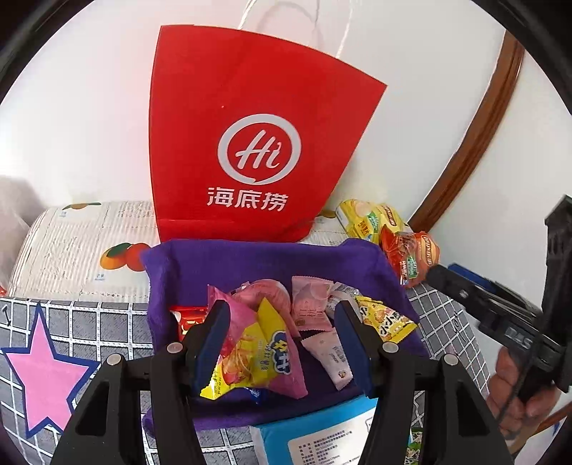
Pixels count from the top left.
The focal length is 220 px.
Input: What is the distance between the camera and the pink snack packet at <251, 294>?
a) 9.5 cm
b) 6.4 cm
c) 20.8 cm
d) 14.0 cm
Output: c
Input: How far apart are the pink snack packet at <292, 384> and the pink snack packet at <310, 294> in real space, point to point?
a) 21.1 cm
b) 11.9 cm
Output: b
